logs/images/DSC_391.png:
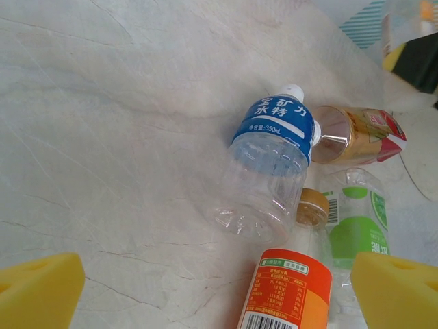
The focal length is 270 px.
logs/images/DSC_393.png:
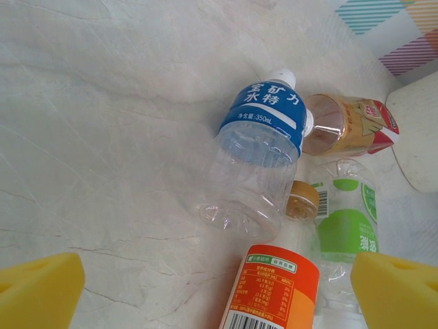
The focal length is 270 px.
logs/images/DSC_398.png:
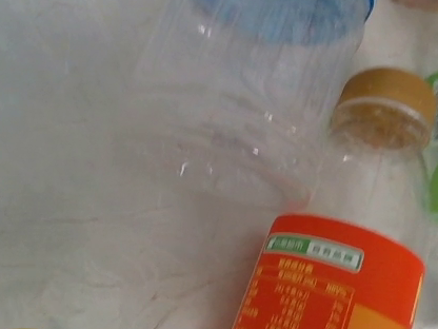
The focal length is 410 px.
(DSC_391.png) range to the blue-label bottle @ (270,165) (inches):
8.0
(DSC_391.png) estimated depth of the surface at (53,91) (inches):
6.9
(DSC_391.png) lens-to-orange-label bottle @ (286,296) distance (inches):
7.0
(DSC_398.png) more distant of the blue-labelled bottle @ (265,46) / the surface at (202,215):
surface at (202,215)
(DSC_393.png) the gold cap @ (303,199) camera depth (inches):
9.0
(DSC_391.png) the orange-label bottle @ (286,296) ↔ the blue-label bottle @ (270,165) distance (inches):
3.6
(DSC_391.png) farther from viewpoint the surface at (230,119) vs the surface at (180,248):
surface at (230,119)
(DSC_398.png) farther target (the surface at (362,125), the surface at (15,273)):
surface at (362,125)
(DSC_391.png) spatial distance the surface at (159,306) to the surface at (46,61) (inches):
7.1
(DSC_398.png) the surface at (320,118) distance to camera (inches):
4.9
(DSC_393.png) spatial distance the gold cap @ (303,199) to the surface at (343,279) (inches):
3.3
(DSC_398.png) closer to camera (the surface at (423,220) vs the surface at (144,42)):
surface at (144,42)
